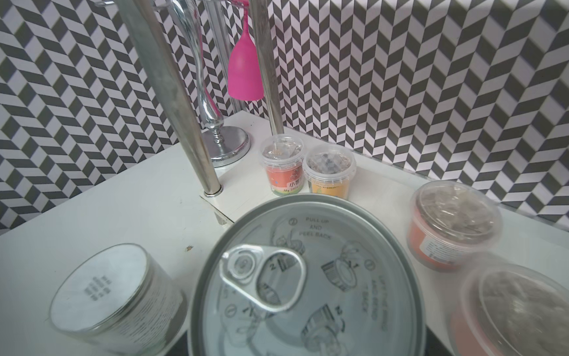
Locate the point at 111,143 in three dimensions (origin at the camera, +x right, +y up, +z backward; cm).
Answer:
(-40.8, 7.6, -54.0)

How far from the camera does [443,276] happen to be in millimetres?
223

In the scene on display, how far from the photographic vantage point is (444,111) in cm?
36.1

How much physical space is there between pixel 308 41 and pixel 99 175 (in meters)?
0.57

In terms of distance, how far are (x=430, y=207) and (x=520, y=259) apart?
4.97 inches

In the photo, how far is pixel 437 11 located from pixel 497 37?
83 millimetres

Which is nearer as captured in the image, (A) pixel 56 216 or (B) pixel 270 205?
(B) pixel 270 205

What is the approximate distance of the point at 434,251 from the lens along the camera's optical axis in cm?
21.4

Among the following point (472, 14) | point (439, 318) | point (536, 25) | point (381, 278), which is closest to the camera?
point (381, 278)

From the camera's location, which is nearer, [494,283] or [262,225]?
[262,225]

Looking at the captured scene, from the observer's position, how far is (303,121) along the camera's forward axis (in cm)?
59.9

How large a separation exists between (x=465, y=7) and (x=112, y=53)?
25.28 inches

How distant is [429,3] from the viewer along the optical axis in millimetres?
311

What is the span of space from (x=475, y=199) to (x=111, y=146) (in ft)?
2.28

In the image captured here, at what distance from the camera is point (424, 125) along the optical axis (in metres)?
0.39

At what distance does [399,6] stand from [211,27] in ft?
1.58

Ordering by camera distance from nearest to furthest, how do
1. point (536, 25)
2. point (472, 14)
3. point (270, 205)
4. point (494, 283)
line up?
1. point (270, 205)
2. point (494, 283)
3. point (536, 25)
4. point (472, 14)

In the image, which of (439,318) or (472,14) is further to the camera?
(472,14)

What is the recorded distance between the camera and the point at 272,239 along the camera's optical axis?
0.280ft

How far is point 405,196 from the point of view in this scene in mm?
307

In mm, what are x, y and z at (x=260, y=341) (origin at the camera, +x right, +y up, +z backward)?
(-7, -45, -64)

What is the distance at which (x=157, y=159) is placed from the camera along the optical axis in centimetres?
55.9

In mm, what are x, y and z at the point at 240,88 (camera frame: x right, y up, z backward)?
(-92, 180, -483)
